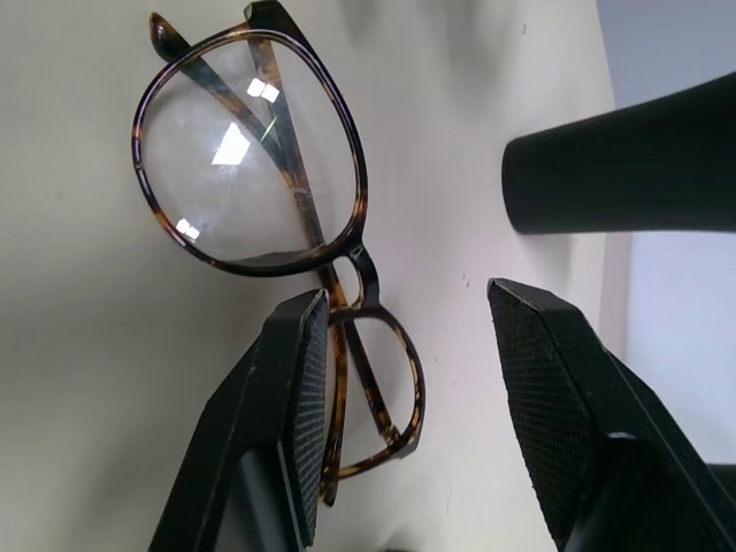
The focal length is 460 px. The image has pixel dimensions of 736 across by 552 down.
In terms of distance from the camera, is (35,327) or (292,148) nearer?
(35,327)

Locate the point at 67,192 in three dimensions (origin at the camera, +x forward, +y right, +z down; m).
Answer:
(0.080, -0.052, -0.015)

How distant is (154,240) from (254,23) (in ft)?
0.178

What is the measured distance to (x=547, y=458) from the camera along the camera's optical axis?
0.236 ft

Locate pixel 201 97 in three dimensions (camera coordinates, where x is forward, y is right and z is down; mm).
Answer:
(97, -34, -38)

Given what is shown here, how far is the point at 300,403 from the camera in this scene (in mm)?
66

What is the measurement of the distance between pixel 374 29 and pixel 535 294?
0.114 m

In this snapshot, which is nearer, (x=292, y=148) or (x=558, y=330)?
(x=558, y=330)

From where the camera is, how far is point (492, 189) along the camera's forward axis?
0.245 m

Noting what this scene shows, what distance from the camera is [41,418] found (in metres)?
0.075

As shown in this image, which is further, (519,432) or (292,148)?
(292,148)

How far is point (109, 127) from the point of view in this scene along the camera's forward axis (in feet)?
0.279

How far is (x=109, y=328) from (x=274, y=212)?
4.4 centimetres

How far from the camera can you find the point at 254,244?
10.4 cm

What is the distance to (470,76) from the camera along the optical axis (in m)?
0.225

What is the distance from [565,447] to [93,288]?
8.4 cm

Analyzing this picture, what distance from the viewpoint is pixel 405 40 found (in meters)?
0.172

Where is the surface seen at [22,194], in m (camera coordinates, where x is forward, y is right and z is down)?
(0.075, -0.057, -0.014)

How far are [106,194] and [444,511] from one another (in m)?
0.150

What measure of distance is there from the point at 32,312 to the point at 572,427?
0.087 meters

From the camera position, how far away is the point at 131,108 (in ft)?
0.288
